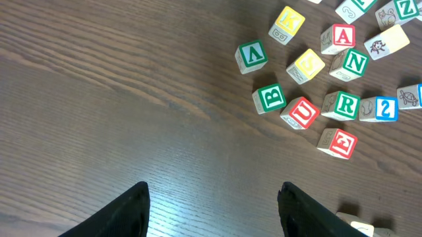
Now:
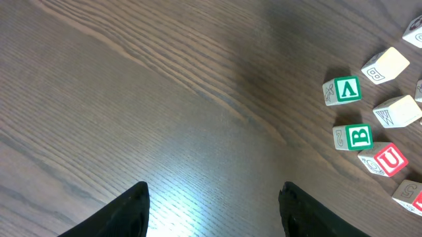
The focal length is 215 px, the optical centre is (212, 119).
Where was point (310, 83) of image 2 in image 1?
[223, 56]
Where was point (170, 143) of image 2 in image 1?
[94, 144]
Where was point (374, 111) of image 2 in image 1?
[287, 71]
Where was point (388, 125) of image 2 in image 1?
[300, 81]
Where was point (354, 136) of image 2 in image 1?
[267, 98]
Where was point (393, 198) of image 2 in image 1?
[318, 148]
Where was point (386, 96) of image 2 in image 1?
[295, 54]
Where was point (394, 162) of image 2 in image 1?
[307, 114]
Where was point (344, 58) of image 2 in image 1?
[251, 25]
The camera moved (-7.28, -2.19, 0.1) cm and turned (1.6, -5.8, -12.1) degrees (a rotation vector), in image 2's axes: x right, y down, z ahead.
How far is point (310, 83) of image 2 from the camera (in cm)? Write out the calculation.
In image 1: (223, 56)
Lens distortion: small
Without the rotation = (223, 56) rotated by (-1.6, 5.8, 12.1) degrees = (257, 68)
Shift in x = 257 - 310 = -53 px
Pixels from centre = 257 - 212 = 45 px
Depth = (focal length * move right - pixels from centre * move ahead) / shift = (215 * (-7.28) - 45 * 0.1) / (-53) = (-1565.2 - 4.5) / (-53) = -1569.7 / (-53) = 29.6 cm
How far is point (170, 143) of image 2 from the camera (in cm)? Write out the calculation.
In image 1: (94, 144)
Lens distortion: small
Without the rotation = (94, 144) rotated by (-1.6, 5.8, 12.1) degrees = (118, 127)
Shift in x = 118 - 170 = -52 px
Pixels from centre = 118 - 212 = -94 px
Depth = (focal length * move right - pixels from centre * move ahead) / shift = (215 * (-7.28) - (-94) * 0.1) / (-52) = (-1565.2 - (-9.4)) / (-52) = -1555.8 / (-52) = 29.9 cm
